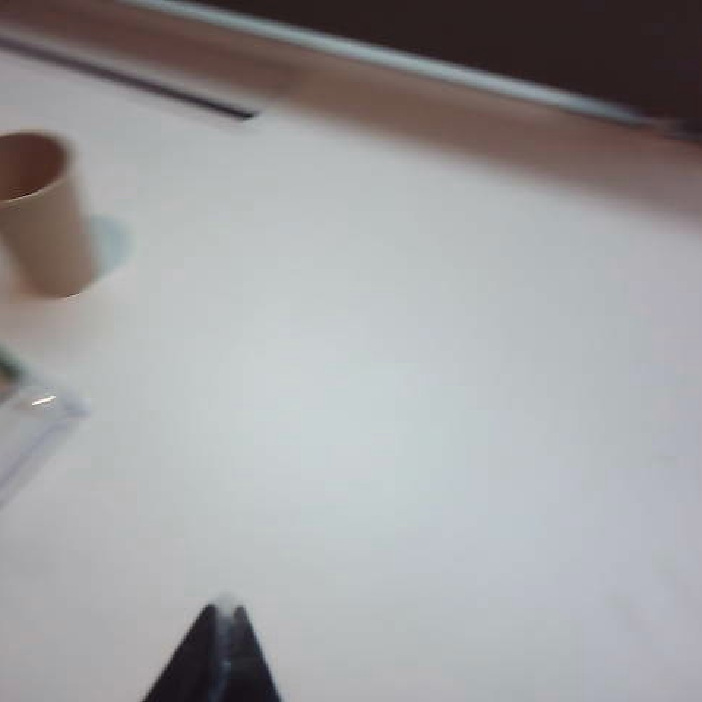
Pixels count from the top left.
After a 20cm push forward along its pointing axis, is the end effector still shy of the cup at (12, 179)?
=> yep
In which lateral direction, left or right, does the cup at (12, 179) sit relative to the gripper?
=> Should be left.
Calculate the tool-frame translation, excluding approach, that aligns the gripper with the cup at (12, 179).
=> Move the gripper 18.1cm to the left and 5.4cm down.
